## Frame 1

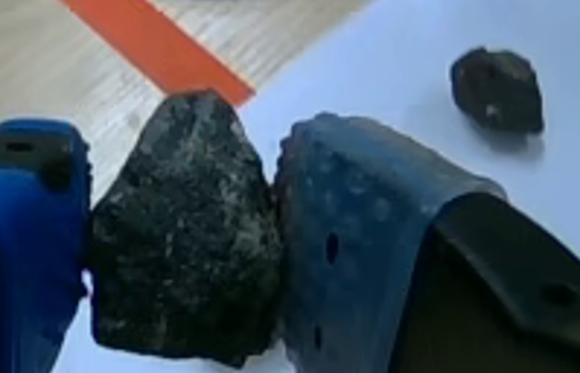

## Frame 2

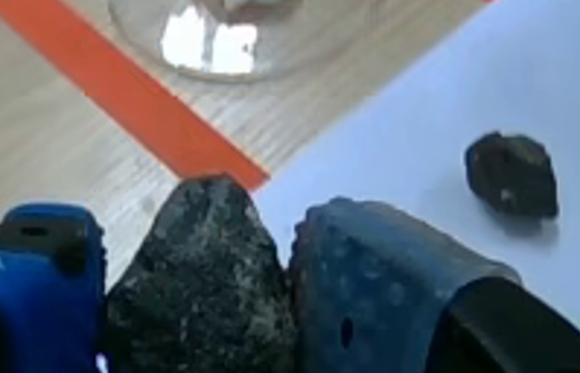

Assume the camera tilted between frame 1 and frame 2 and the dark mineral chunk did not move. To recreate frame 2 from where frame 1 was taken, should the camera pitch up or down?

Up

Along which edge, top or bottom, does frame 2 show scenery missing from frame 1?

Top

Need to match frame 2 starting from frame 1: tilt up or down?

Up

